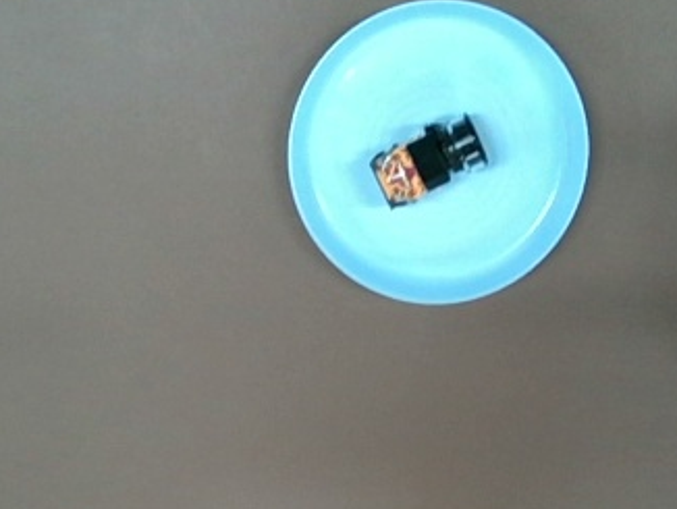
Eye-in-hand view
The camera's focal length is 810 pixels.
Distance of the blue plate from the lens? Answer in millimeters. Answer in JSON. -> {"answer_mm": 489}
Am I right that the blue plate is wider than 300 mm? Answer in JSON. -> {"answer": false}
